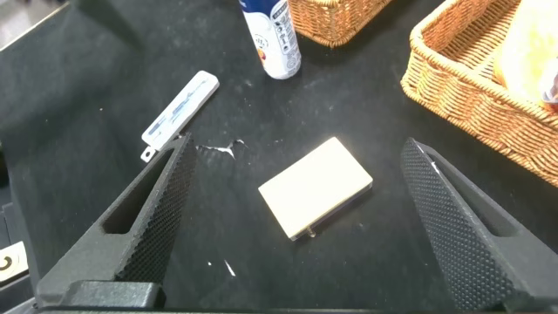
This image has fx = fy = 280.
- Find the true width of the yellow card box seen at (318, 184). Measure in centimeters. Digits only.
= 6.2
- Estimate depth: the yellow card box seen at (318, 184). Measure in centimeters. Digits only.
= 27.9
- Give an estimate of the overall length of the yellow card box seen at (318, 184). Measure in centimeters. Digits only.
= 9.6
